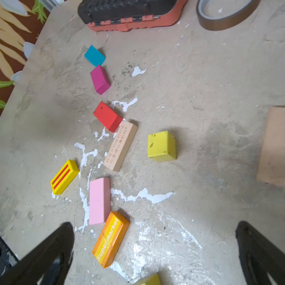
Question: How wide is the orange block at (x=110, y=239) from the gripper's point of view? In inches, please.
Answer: 1.2 inches

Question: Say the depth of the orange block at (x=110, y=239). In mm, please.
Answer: 217 millimeters

